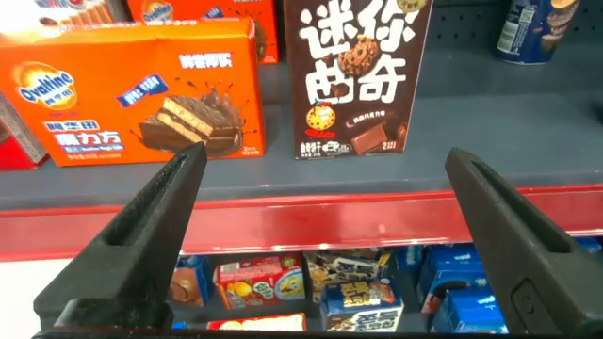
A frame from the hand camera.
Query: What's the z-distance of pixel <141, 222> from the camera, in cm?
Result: 8.6 cm or so.
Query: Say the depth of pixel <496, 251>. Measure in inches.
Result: I'd say 3.7 in.
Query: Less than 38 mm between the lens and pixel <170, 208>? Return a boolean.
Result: False
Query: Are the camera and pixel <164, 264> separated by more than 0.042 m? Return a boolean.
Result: True
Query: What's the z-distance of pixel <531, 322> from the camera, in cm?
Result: It's about 7.8 cm away.
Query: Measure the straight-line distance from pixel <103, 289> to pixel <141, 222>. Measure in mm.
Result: ~23 mm
